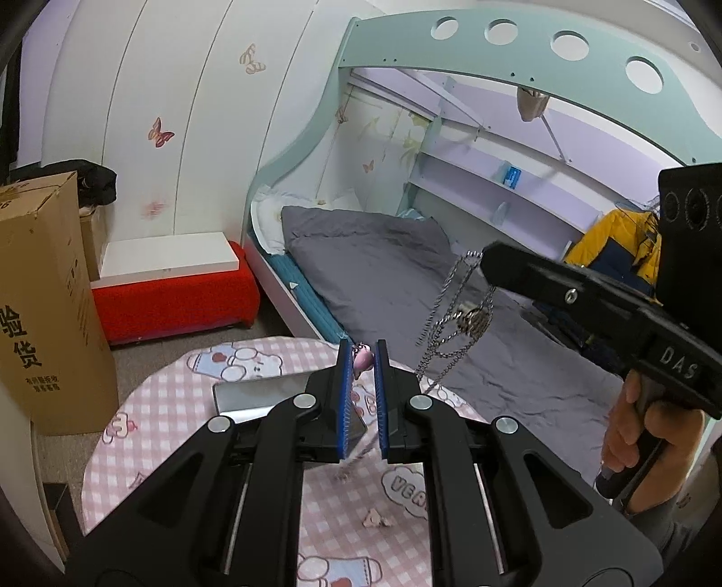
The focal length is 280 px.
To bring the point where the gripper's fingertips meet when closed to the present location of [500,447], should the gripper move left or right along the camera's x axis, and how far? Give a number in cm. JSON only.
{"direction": "right", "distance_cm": 3.6}

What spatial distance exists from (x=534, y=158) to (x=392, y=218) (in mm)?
952

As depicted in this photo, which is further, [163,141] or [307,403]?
[163,141]

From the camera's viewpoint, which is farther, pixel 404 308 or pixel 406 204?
pixel 406 204

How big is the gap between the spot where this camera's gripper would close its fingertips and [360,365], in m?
0.008

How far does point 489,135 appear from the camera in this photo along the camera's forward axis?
148.6 centimetres

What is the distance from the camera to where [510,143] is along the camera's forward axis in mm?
1399

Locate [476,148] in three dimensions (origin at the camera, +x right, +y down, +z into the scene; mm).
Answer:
(734, -838, 1563)

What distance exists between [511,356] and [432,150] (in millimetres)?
1482

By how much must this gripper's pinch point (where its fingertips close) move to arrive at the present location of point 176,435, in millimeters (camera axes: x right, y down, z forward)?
(-206, 139, 90)

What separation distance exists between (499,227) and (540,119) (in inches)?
28.86

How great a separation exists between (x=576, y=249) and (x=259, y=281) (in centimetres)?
149.2

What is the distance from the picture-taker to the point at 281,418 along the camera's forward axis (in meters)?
0.070

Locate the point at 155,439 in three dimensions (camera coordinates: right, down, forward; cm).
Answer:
(-22.7, 17.7, 20.3)

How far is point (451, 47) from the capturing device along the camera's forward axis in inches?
25.92

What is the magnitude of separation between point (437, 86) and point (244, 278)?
125.8 centimetres

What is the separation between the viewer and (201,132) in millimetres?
944

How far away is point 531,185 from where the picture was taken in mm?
1332

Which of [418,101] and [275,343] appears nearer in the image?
[275,343]

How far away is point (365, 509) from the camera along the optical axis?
22.4 centimetres

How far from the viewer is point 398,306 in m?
0.998

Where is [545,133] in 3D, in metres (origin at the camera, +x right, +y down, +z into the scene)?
(1.056, -0.836, 1.198)

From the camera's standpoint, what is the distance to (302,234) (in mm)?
1191

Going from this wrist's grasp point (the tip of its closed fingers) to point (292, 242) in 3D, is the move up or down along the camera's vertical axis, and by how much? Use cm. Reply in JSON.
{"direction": "up", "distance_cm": 18.8}

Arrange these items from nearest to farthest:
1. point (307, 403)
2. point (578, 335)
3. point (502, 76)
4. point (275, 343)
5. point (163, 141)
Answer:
point (307, 403) → point (275, 343) → point (502, 76) → point (163, 141) → point (578, 335)

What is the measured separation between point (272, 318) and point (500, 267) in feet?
4.716

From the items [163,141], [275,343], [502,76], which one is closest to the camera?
[275,343]
